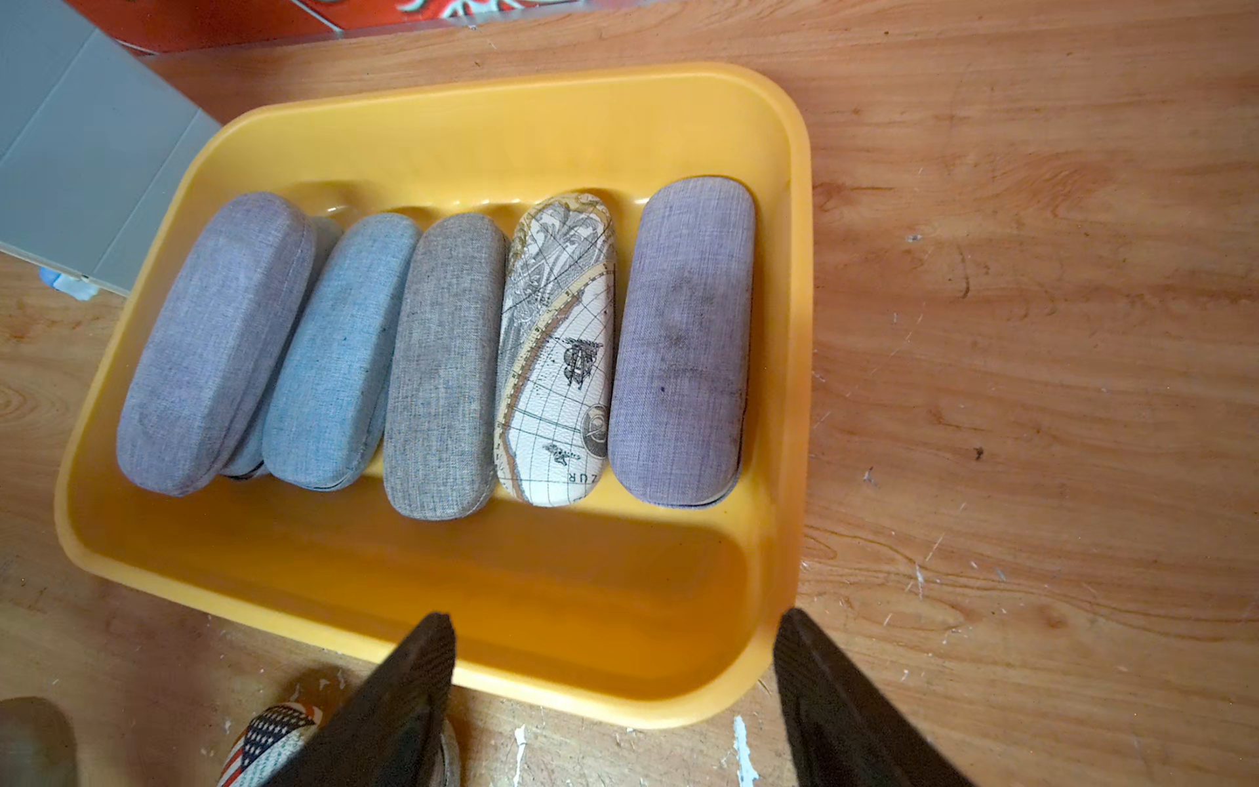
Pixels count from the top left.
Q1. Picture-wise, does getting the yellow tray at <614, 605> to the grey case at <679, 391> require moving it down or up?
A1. up

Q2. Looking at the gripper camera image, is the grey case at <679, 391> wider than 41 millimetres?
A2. yes

